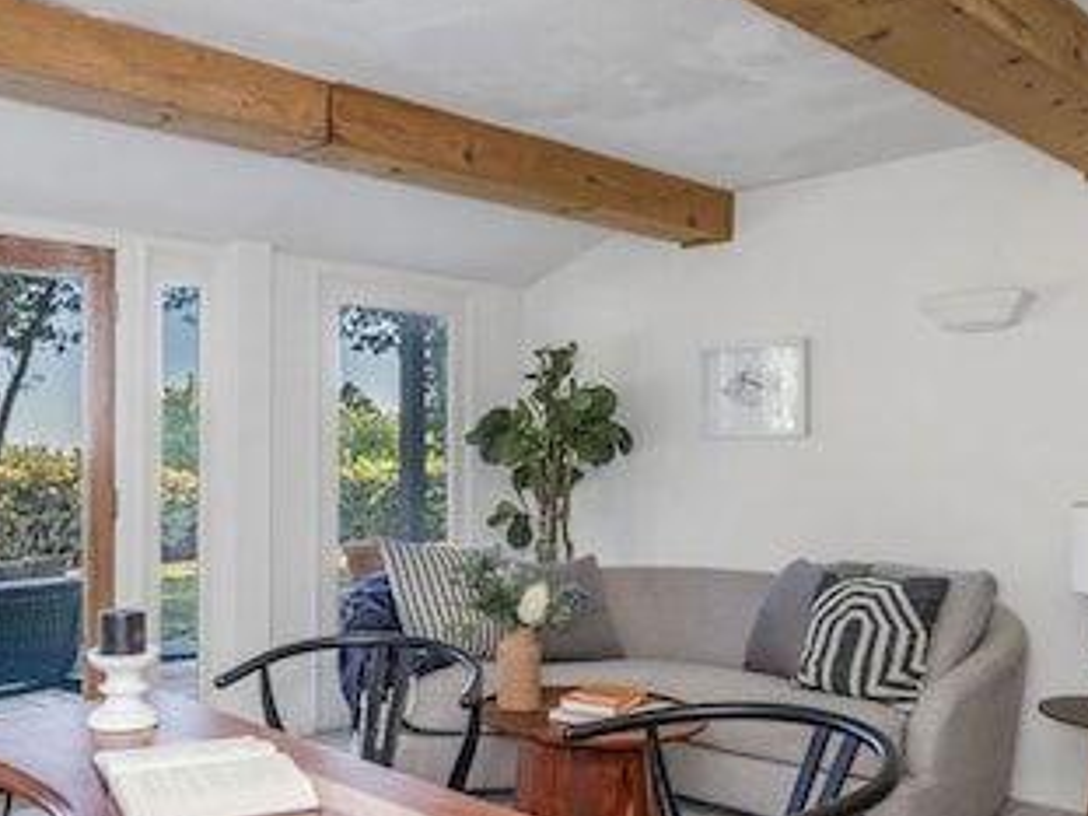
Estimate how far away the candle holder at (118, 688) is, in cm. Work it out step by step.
Edge pixels: (122, 654), (122, 735)
Physical span ≈ 15.5 cm
Apparent span = 735 − 654 = 81 px
Focal length ≈ 1120 px
Distance = focal length × physical span / apparent span = 1120 × 15.5 / 81 = 214.3 cm
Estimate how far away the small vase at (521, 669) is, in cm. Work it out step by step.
Edge pixels: (518, 626), (519, 713)
Physical span ≈ 25.3 cm
Apparent span = √((519 − 518)² + (713 − 626)²) = 87 px
Distance = focal length × physical span / apparent span = 1120 × 25.3 / 87 = 325.7 cm
